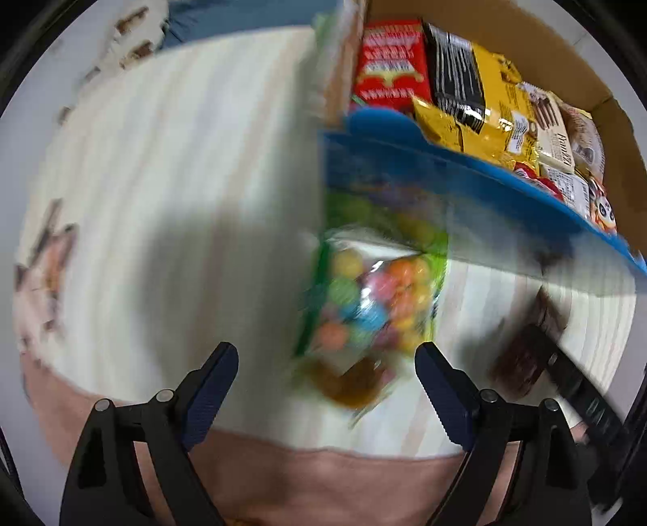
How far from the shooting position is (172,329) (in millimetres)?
128

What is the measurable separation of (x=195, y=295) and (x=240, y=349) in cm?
4.2

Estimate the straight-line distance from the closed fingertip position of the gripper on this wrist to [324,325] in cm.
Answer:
0.9

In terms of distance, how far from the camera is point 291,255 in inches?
5.41

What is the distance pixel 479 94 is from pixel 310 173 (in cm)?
13.8

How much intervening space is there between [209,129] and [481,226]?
168mm

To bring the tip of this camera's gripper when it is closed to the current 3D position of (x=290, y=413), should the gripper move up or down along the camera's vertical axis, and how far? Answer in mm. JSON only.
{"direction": "down", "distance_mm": 50}

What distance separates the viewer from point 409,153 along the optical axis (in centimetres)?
4.8

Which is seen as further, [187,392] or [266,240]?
[266,240]

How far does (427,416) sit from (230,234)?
0.557 feet

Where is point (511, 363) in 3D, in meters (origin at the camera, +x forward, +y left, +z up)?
(0.139, -0.139, -0.067)

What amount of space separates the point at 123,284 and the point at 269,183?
4.61 inches

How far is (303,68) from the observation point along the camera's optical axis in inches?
5.57

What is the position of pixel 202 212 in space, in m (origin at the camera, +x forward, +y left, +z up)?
(0.133, 0.073, 0.037)

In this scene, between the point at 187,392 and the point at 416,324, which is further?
the point at 416,324

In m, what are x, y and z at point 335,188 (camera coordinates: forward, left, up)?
(0.077, -0.003, 0.028)

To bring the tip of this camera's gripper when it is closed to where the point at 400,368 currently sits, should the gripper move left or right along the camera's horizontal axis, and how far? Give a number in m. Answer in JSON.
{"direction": "right", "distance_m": 0.045}

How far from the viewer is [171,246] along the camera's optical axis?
130mm

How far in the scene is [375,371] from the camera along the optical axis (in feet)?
0.45

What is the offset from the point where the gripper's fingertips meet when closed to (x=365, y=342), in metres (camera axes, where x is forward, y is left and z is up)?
(0.007, -0.023, -0.004)

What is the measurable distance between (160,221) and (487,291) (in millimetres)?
216

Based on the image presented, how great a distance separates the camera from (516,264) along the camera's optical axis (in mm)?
115

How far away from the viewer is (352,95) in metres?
0.14

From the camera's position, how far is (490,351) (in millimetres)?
140

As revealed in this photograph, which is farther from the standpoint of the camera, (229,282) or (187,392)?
(229,282)
